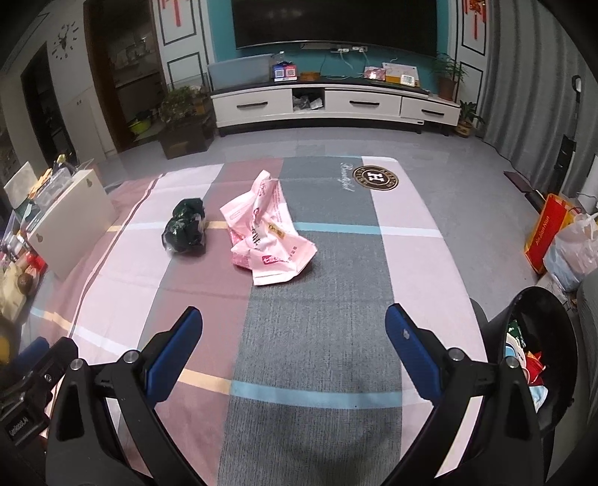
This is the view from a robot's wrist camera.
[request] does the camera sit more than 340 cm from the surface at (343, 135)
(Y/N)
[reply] N
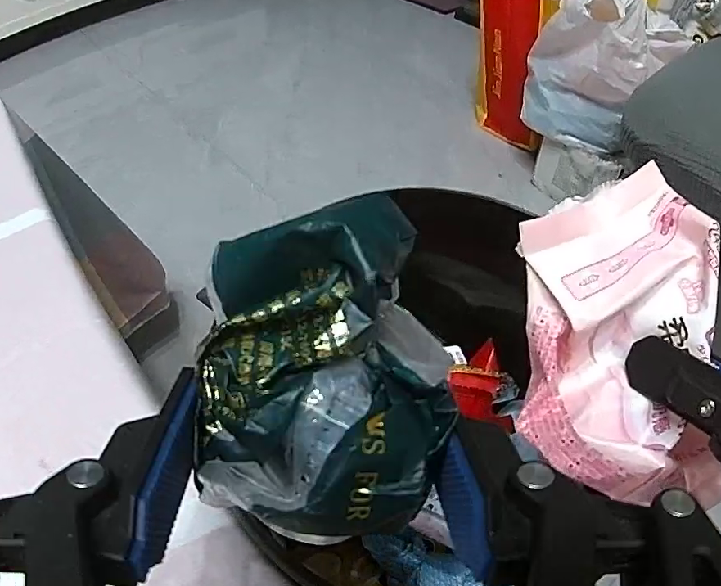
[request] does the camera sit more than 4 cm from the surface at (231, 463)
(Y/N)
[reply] Y
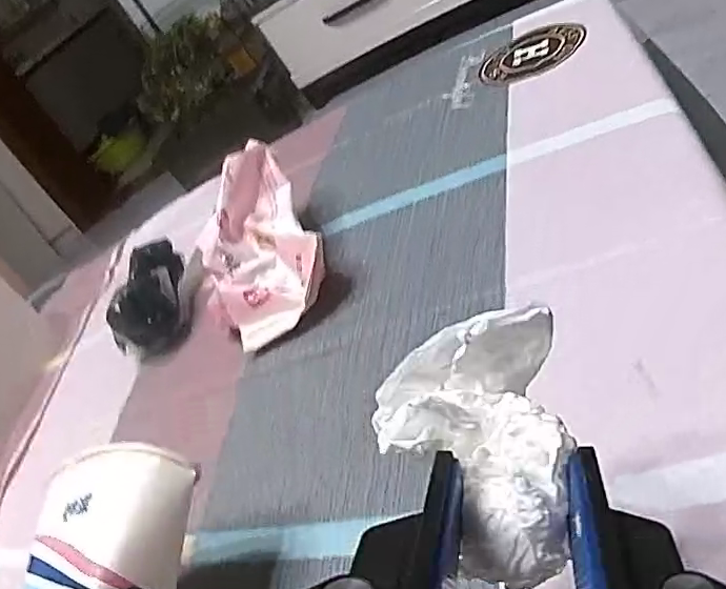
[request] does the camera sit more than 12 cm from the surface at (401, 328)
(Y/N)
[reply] Y
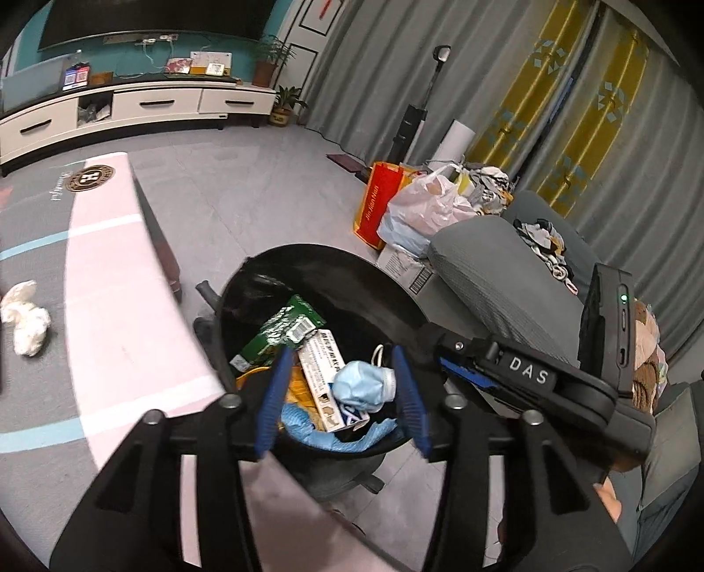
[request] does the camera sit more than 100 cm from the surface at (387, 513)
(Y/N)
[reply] N
